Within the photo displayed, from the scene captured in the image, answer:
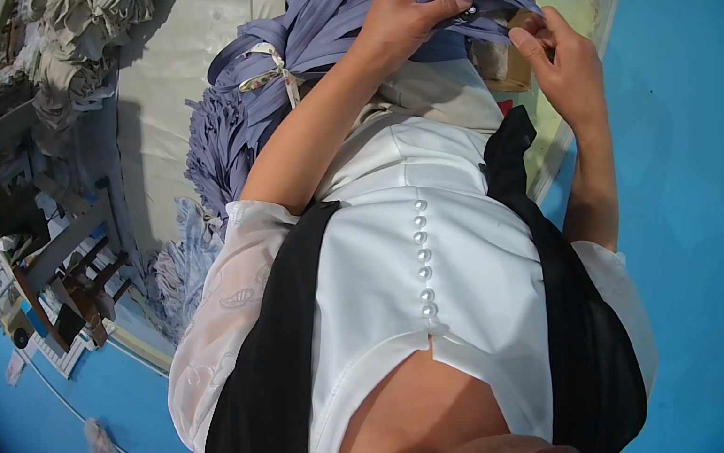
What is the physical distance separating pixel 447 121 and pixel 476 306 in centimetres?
25.8

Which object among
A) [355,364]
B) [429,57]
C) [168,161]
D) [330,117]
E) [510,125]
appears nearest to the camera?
[355,364]

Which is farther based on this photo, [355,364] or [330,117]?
[330,117]

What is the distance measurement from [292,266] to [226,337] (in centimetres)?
8.0

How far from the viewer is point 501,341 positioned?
16.0 cm

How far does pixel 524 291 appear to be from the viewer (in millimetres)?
167

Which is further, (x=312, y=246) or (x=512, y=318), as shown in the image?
(x=312, y=246)

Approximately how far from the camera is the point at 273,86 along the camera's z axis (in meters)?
0.311

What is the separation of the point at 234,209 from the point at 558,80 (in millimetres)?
348

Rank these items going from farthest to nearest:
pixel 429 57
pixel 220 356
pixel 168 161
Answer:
pixel 168 161, pixel 429 57, pixel 220 356

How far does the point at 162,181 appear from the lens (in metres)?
0.996

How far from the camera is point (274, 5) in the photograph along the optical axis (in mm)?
282

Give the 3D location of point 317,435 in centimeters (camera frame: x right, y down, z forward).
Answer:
(-2.8, 12.5, 13.9)

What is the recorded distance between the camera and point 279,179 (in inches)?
11.36

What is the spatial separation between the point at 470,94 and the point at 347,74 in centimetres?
18.9

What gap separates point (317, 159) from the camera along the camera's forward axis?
298 millimetres

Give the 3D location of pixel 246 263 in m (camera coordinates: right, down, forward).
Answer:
(-0.110, 0.036, 0.259)

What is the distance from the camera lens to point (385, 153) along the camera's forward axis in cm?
30.6

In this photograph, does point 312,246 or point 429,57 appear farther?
point 429,57

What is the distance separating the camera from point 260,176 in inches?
11.54

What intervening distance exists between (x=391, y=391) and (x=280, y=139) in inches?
9.70

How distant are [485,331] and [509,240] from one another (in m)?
0.075

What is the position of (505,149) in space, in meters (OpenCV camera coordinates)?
(0.185, -0.099, 0.331)
